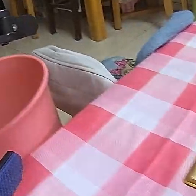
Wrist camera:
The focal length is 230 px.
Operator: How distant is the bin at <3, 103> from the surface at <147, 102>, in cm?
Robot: 26.1 cm or so.
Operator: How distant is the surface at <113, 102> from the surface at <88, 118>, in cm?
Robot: 4.4 cm or so.
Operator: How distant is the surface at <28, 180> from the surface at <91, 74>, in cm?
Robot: 20.5 cm or so.
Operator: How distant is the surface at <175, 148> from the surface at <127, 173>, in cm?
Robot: 6.1 cm or so.
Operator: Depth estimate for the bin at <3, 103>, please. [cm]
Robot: It's roughly 40.1 cm from the lens.
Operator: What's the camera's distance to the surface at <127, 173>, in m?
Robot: 0.230 m, roughly.
